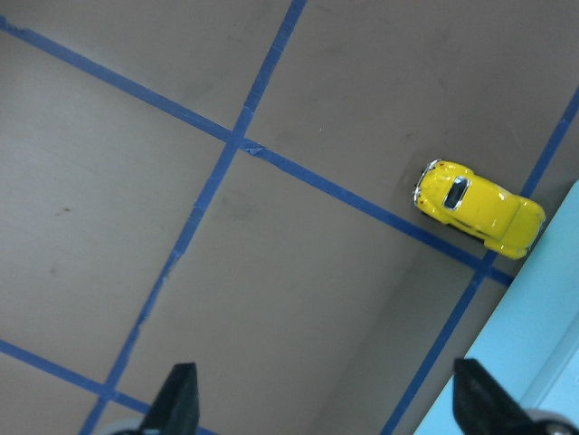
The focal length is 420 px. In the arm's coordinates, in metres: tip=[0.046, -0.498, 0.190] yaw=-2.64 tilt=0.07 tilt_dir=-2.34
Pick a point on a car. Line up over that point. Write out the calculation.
Car: at (465, 201)
Going straight down, the gripper lands at: (290, 265)
Error right in the picture ≈ 0.133 m
Error up in the picture ≈ 0.053 m
Picture right, in the arm's axes = (cos(yaw), sin(yaw)) = (cos(-2.64), sin(-2.64)) = (-0.877, -0.481)
Picture up, in the arm's axes = (-sin(yaw), cos(yaw)) = (0.481, -0.877)
Move = error right × picture right + error up × picture up = 0.133 × (-0.877, -0.481) + 0.053 × (0.481, -0.877) = (-0.091, -0.110) m
Target = tip + move = (0.046, -0.498) + (-0.091, -0.110) = (-0.045, -0.608) m
Distance to move = √((-0.091)² + (-0.110)²) = 0.143 m
Lined up to begin with (within 0.02 m)? 0.143 ≥ 0.02, so no
